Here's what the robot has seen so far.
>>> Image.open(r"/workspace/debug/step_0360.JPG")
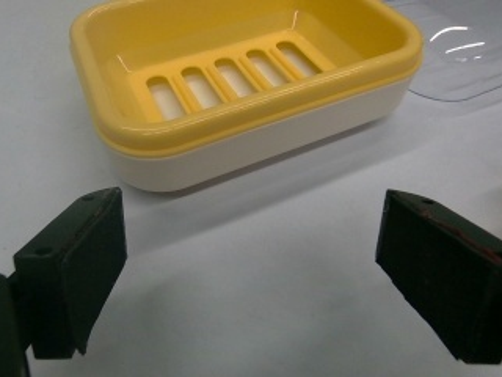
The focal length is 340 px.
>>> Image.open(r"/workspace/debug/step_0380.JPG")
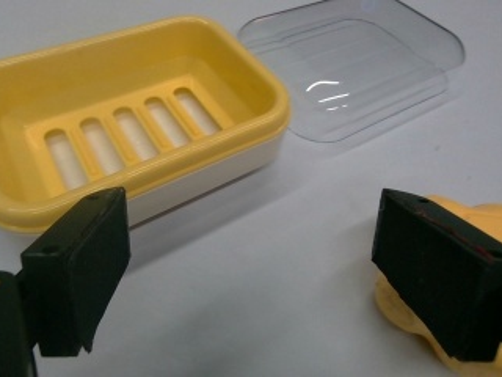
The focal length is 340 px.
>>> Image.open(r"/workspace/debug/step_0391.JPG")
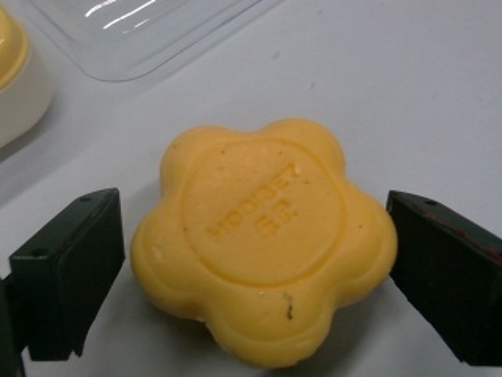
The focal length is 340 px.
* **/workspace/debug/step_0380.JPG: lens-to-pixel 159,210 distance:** 14.0 centimetres
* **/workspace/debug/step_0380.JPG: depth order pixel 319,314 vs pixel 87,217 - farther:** pixel 319,314
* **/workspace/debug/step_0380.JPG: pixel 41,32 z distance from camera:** 21.7 centimetres
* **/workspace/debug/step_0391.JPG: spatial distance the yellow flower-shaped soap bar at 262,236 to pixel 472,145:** 10.2 centimetres
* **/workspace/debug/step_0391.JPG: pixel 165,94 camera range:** 13.9 centimetres
